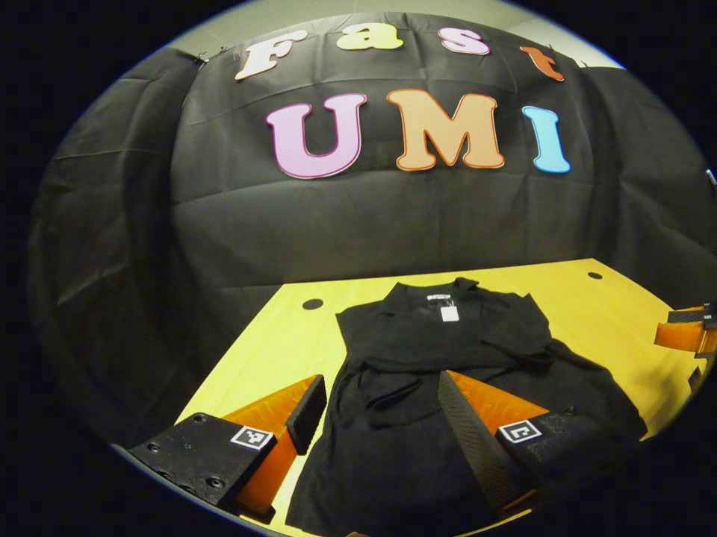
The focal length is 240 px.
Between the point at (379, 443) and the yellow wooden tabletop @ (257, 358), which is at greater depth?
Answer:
yellow wooden tabletop @ (257, 358)
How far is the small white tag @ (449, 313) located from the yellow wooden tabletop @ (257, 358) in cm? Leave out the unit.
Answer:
36.7
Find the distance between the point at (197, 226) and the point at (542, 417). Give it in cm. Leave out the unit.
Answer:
90.5
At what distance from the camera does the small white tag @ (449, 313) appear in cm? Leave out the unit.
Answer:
41.7
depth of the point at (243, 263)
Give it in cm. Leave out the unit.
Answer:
70.7
